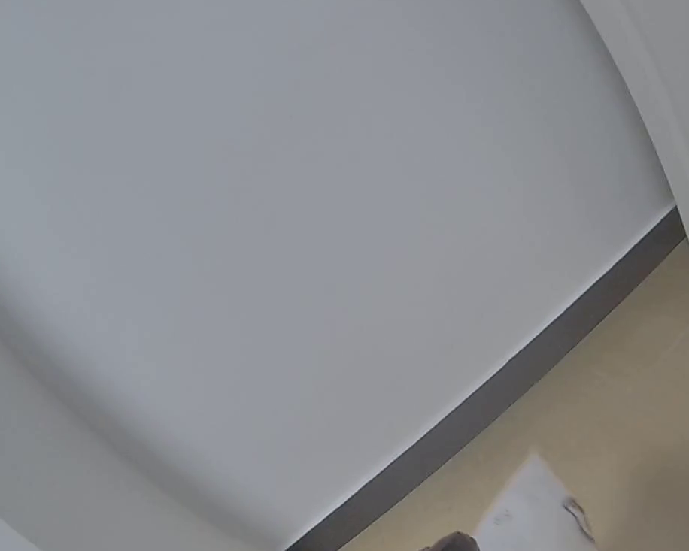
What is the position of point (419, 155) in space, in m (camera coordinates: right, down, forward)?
(0.122, -0.208, 0.662)

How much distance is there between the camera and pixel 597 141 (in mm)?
690

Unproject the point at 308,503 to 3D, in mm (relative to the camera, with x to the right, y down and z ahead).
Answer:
(-93, 463, 727)

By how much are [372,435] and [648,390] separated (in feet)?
1.735

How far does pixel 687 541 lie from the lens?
28.6cm

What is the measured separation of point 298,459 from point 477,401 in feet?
1.254

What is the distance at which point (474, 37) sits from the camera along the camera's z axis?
0.641 m

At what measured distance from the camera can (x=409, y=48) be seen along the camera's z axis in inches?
25.03

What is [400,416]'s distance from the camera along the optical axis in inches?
28.46

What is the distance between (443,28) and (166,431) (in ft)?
2.858

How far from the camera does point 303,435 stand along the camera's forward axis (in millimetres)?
706

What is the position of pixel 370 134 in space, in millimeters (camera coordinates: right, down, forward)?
(37, -235, 651)

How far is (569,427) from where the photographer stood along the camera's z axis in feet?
1.921

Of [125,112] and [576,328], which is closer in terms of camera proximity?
[125,112]

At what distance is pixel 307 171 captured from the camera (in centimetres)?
64.9

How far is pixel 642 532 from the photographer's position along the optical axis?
0.341 m

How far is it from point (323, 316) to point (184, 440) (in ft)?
1.164

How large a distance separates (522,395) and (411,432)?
25.5 centimetres

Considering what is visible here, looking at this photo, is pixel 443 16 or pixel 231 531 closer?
pixel 443 16

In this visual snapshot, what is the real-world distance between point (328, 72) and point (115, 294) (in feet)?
1.640

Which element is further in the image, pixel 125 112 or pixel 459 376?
pixel 459 376
